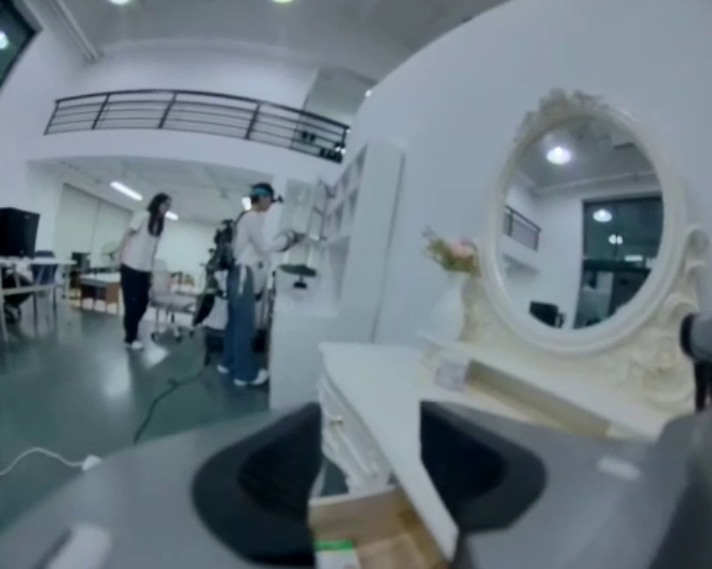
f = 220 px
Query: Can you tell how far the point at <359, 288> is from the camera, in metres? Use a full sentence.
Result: Looking through the camera, the point at <359, 288> is about 1.28 m away.
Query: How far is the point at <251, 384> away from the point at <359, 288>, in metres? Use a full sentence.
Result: In the real scene, the point at <251, 384> and the point at <359, 288> are separated by 1.20 m, point to point.
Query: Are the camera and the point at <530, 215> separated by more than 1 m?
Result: no
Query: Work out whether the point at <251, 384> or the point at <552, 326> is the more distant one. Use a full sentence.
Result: Out of the point at <251, 384> and the point at <552, 326>, the one further from the camera is the point at <251, 384>.
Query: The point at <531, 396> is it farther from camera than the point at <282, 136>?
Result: no
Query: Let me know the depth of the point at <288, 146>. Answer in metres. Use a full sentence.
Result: The point at <288, 146> lies at roughly 3.05 m from the camera.
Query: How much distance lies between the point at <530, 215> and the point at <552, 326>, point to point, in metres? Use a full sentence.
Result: The point at <530, 215> and the point at <552, 326> are 0.32 m apart.
